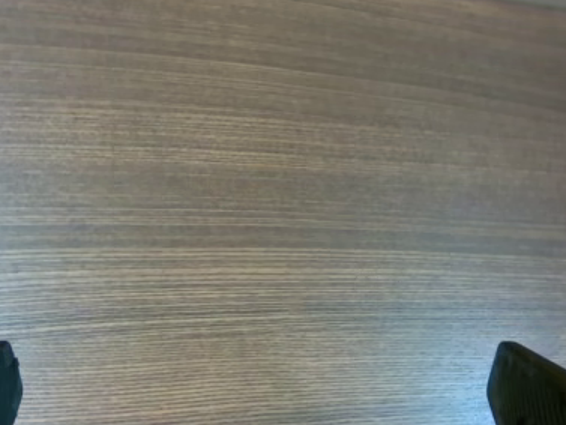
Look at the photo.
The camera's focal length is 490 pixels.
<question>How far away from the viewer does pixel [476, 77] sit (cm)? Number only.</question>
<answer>40.3</answer>
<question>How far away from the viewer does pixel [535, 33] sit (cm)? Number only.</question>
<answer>44.0</answer>
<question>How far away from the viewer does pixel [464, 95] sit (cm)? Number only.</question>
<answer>39.3</answer>
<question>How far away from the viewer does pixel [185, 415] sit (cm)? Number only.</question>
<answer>26.4</answer>
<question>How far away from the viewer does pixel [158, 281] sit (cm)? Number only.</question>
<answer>28.3</answer>
